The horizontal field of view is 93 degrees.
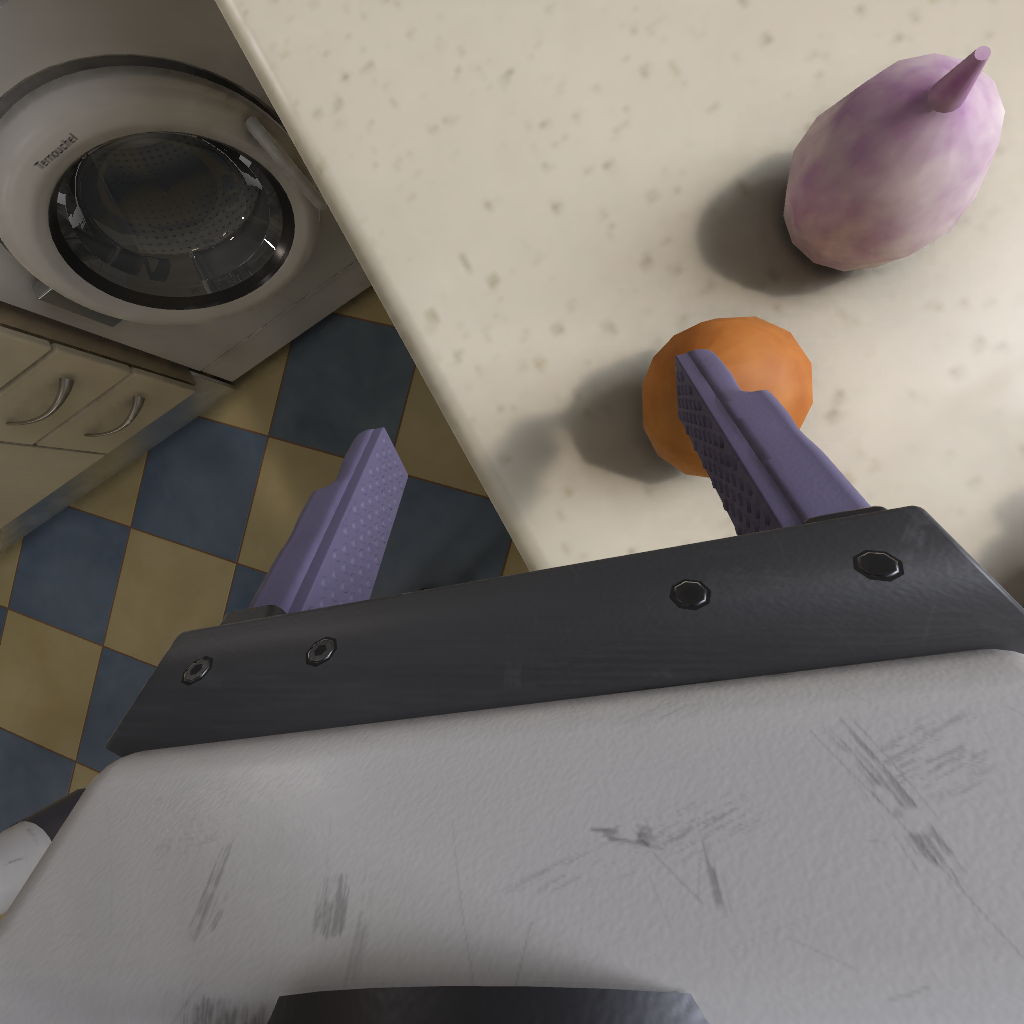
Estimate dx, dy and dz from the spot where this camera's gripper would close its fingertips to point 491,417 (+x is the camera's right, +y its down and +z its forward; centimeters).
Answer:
(-1.5, -1.5, 7.2)

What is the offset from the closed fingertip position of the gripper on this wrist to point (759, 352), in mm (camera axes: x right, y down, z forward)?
(72, -21, -1)

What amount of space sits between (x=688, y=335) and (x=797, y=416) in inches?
1.76

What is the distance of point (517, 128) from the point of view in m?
0.219

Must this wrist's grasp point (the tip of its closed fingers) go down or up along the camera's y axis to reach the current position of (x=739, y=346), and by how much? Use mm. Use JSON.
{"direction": "up", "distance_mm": 23}

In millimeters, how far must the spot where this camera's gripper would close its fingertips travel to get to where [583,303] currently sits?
95

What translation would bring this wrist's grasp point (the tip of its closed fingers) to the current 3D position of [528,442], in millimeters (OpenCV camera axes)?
(2, -3, 69)

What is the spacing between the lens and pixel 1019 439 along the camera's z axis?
0.185m

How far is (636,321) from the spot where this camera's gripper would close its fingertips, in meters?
0.095

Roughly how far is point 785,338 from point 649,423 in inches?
1.98

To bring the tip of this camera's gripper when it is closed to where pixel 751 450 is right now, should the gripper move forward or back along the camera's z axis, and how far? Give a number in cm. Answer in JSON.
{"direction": "back", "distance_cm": 5.4}

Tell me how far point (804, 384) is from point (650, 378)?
4.9 cm

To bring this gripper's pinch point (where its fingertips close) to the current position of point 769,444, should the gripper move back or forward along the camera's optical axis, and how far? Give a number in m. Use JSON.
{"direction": "back", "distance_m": 0.055}

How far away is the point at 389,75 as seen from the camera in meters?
0.230

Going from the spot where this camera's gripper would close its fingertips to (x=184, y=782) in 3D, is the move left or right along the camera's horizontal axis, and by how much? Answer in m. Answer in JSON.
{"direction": "left", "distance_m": 0.044}

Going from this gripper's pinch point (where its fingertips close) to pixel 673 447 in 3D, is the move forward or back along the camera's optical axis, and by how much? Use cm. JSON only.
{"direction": "forward", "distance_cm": 1.9}

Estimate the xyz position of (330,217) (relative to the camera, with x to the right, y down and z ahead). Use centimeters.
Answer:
(-34.8, -56.5, 92.1)

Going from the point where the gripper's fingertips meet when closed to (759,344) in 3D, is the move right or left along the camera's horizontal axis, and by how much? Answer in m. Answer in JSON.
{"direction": "right", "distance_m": 0.072}

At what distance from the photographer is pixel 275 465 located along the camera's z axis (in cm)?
122.7

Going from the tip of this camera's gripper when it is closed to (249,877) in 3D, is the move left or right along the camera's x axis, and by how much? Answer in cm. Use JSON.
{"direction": "left", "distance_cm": 3.1}
